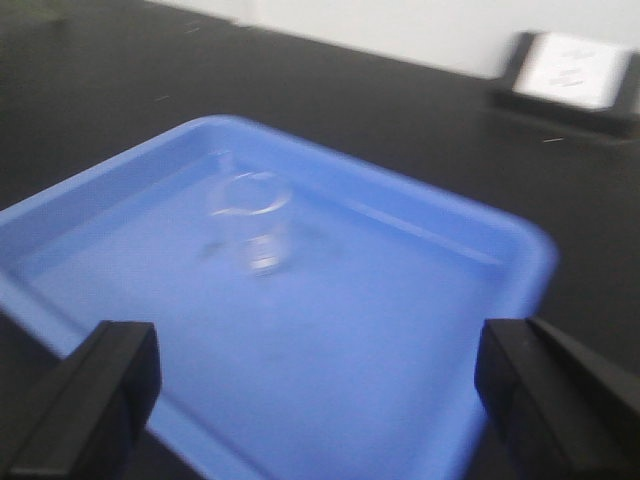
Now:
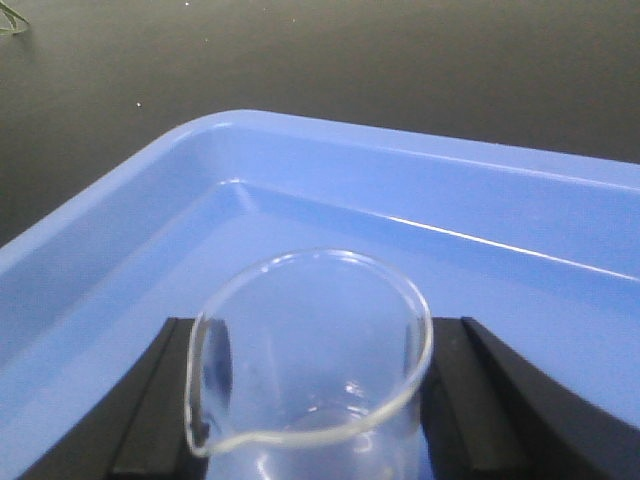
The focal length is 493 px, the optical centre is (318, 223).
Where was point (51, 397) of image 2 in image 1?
[120, 219]
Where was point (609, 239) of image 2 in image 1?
[376, 190]
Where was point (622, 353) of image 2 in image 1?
[368, 233]
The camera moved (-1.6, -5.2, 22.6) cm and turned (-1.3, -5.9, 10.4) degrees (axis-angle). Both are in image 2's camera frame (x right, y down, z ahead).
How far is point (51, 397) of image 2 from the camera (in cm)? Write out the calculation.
Same point in image 1: (120, 219)
Lens distortion: small
With the camera's turn undone = (120, 219) rotated by (1.3, 5.9, -10.4) degrees = (178, 238)
Disparity in y = 238 - 397 = -159 px
Pixels from centre = 238 - 223 = 15 px
Depth = (focal length · move down - pixels from centre · move ahead) / disparity = (493 · (-5.2) - 15 · 22.6) / (-159) = (-2563.6 - 339) / (-159) = -2902.6 / (-159) = 18.3 cm
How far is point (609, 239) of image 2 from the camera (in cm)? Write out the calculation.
Same point in image 1: (376, 190)
Lens distortion: small
With the camera's turn undone = (376, 190) rotated by (1.3, 5.9, -10.4) degrees = (420, 163)
Disparity in x = 420 - 609 = -189 px
Pixels from centre = 420 - 318 = 102 px
Depth = (focal length · move right - pixels from centre · move ahead) / disparity = (493 · (-1.6) - 102 · 22.6) / (-189) = (-788.8 - 2305.2) / (-189) = -3094 / (-189) = 16.4 cm
